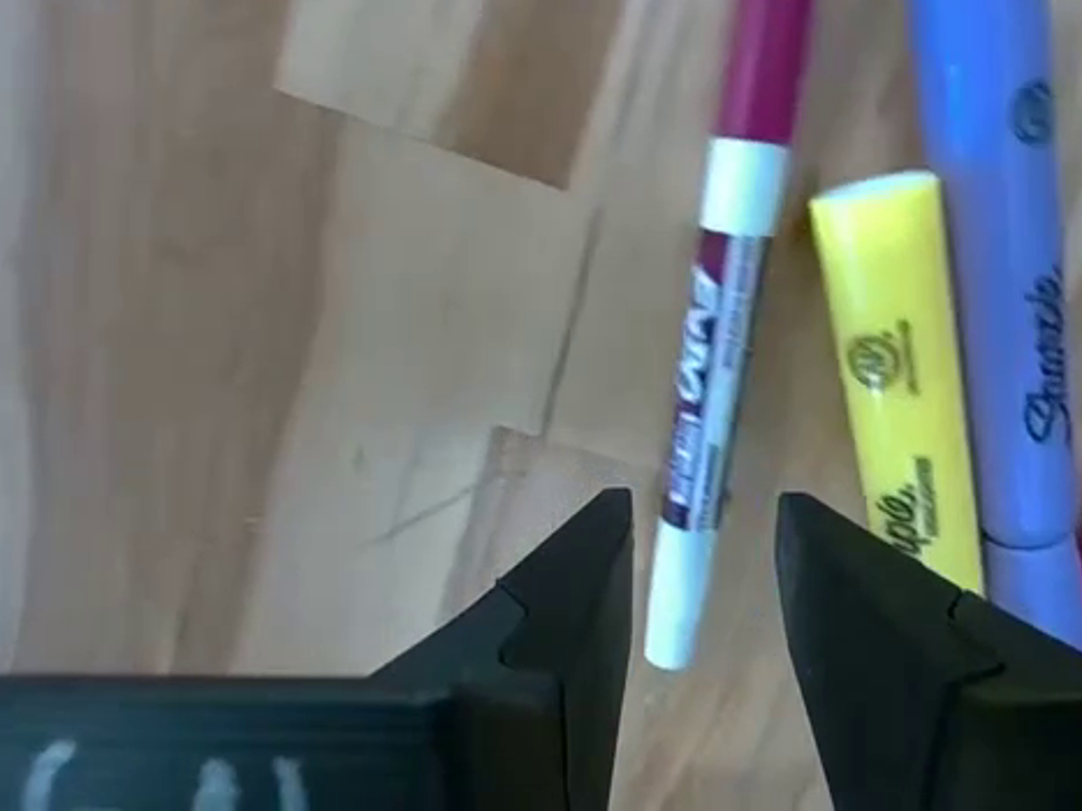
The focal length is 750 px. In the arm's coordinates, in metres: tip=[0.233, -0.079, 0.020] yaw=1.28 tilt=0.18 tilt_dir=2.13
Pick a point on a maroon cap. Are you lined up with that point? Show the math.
Maroon cap: pixel (768, 61)
Where the gripper would land: (703, 503)
Offset right in the image: about 0.007 m
Offset up in the image: about 0.067 m
Image right, in the arm's axes = (cos(yaw), sin(yaw)) = (cos(1.28), sin(1.28)) = (0.287, 0.958)
Image up, in the arm's axes = (-sin(yaw), cos(yaw)) = (-0.958, 0.287)
Move = offset right * image right + offset up * image up = 0.007 * (0.287, 0.958) + 0.067 * (-0.958, 0.287) = (-0.062, 0.026) m
Target = tip + move = (0.233, -0.079) + (-0.062, 0.026) = (0.171, -0.053) m
Distance to move = sqrt((-0.062)^2 + 0.026^2) = 0.067 m
Lined up (within 0.02 m)? 0.067 >= 0.02, so no
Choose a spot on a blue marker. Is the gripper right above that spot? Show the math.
Blue marker: pixel (1004, 253)
Where the gripper would land: (703, 503)
Offset right in the image: about 0.041 m
Offset up in the image: about 0.040 m
Image right, in the arm's axes = (cos(yaw), sin(yaw)) = (cos(1.28), sin(1.28)) = (0.287, 0.958)
Image up, in the arm's axes = (-sin(yaw), cos(yaw)) = (-0.958, 0.287)
Move = offset right * image right + offset up * image up = 0.041 * (0.287, 0.958) + 0.040 * (-0.958, 0.287) = (-0.027, 0.051) m
Target = tip + move = (0.233, -0.079) + (-0.027, 0.051) = (0.206, -0.028) m
Distance to move = sqrt((-0.027)^2 + 0.051^2) = 0.058 m
Lined up (within 0.02 m)? 0.058 >= 0.02, so no
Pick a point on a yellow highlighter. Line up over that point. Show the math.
Yellow highlighter: pixel (909, 395)
Where the gripper would land: (703, 503)
Offset right in the image: about 0.029 m
Offset up in the image: about 0.019 m
Image right, in the arm's axes = (cos(yaw), sin(yaw)) = (cos(1.28), sin(1.28)) = (0.287, 0.958)
Image up, in the arm's axes = (-sin(yaw), cos(yaw)) = (-0.958, 0.287)
Move = offset right * image right + offset up * image up = 0.029 * (0.287, 0.958) + 0.019 * (-0.958, 0.287) = (-0.010, 0.033) m
Target = tip + move = (0.233, -0.079) + (-0.010, 0.033) = (0.223, -0.046) m
Distance to move = sqrt((-0.010)^2 + 0.033^2) = 0.034 m
Lined up before the move (within 0.02 m)? 0.034 >= 0.02, so no
